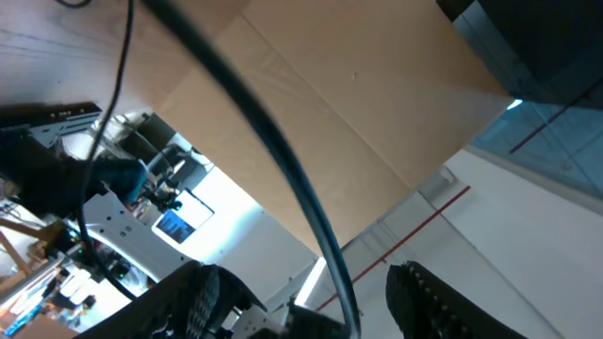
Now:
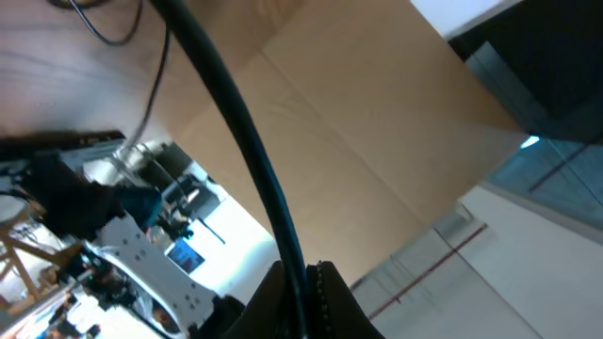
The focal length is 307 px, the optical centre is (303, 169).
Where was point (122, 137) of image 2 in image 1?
[97, 110]
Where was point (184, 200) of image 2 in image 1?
[170, 171]
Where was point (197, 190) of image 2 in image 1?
[183, 161]
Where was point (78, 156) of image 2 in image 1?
[50, 131]
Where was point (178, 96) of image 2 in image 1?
[154, 64]
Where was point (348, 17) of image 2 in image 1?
out of view
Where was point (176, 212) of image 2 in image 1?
[162, 183]
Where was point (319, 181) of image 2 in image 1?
[306, 149]
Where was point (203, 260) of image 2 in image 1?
[193, 229]
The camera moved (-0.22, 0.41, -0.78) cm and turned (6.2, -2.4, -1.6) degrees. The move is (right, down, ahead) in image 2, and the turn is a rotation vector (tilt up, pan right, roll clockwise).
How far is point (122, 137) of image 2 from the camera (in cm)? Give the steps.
Match in image 1: (97, 110)
Lens distortion: small
Without the rotation = (97, 110) rotated by (-6.2, 2.4, 1.6) degrees = (119, 140)
Shift in x = 119 − 122 = -3 px, too small to triangulate
Estimated depth ≈ 64.7 cm
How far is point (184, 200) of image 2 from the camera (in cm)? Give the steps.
Match in image 1: (170, 171)
Lens distortion: small
Without the rotation = (170, 171) rotated by (-6.2, 2.4, 1.6) degrees = (184, 201)
Shift in y = 201 − 200 = 1 px, too small to triangulate
Estimated depth ≈ 310.4 cm
